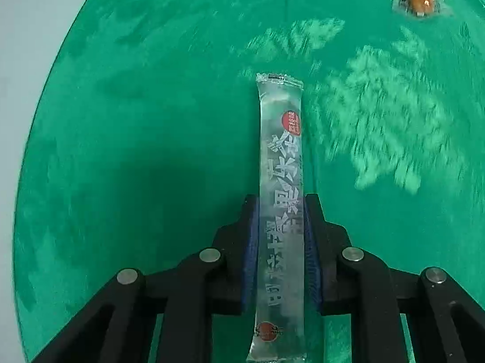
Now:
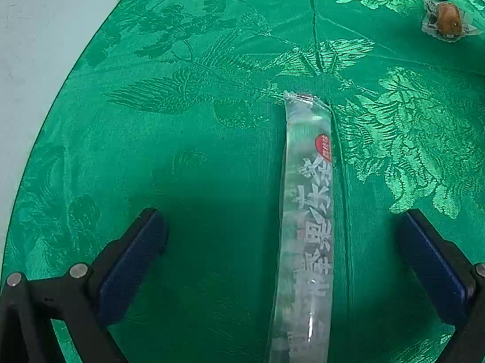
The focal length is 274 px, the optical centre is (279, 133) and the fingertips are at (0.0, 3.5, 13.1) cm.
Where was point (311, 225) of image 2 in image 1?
[279, 192]
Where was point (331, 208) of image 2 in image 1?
[297, 177]
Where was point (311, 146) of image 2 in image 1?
[279, 122]
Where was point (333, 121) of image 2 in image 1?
[303, 101]
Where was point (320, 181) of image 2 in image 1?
[286, 154]
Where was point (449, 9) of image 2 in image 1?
out of view
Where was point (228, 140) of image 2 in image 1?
[207, 122]
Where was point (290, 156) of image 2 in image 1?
[263, 134]
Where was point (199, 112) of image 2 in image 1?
[179, 97]
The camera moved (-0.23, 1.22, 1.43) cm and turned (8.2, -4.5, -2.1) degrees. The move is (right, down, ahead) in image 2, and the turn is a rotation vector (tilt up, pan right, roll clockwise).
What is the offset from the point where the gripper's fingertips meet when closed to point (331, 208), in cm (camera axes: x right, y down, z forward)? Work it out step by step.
In image 1: (297, 177)
Lens distortion: too large to triangulate
Depth ≈ 11.2 cm
Right of the camera ≈ 2.2 cm
Down from the camera ≈ 3.2 cm
From the fingertips = (right, down, depth) - fingertips = (2.2, 3.2, 11.2) - (0.0, 3.5, 13.1) = (2.2, -0.3, -1.9) cm
Between the fingers? maybe
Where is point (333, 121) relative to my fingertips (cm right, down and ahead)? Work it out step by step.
In image 1: (303, 101)
Lens distortion: small
Without the rotation = (303, 101) rotated by (-8.2, 4.5, 2.1) degrees = (325, 142)
Disparity in y = 142 - 121 = 21 px
Pixels from centre = 142 - 133 = 9 px
Depth = (focal length · move down - pixels from centre · move ahead) / disparity = (274 · 1.22 - 9 · 1.43) / 21 = (334.28 - 12.87) / 21 = 321.41 / 21 = 15.3 cm
Right of the camera = (x - centre x) · depth / focal length = (333 - 279) · 15.3 / 274 = 3.0 cm
Down from the camera = (y - centre y) · depth / focal length = (121 - 133) · 15.3 / 274 = -0.7 cm
From the fingertips = (right, down, depth) - fingertips = (3.0, -0.7, 15.3) - (0.0, 3.5, 13.1) = (3.0, -4.2, 2.2) cm
Between the fingers? no
